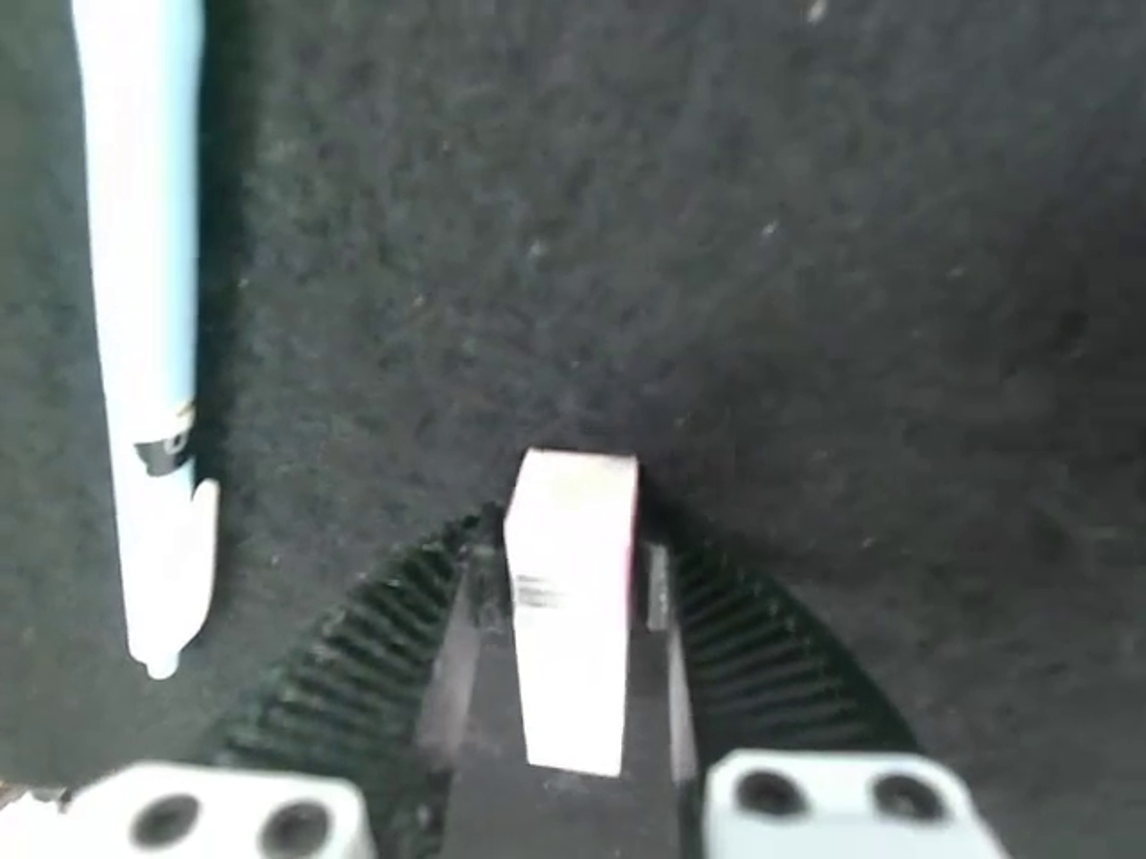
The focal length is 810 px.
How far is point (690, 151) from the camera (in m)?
0.087
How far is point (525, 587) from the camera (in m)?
0.121
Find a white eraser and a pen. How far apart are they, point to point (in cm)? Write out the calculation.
White eraser: at (568, 600), depth ≈ 12.1 cm
Pen: at (147, 323), depth ≈ 10.9 cm
Gap in the image plane ≈ 6.9 cm
Depth gap = 12.1 - 10.9 = 1.2 cm
Straight-line distance = √(gap in the image plane² + depth gap²) = √(6.9² + 1.2²) = 7.0 cm
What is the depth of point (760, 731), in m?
0.086
